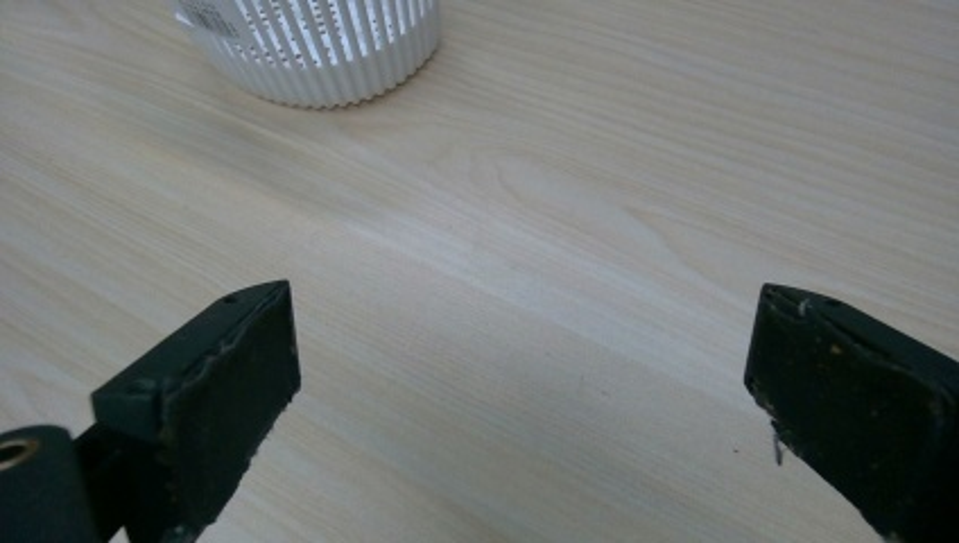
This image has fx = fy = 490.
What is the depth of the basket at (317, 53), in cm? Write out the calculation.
Real size ≈ 11.4 cm
Edge pixels: (206, 54), (428, 54)
Apparent size = 428 − 206 = 222 px
Distance from the camera = focal length × real size / apparent size = 490 × 11.4 / 222 = 25.2 cm
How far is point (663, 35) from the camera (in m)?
0.29
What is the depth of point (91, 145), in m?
0.27
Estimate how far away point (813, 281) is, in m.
0.21
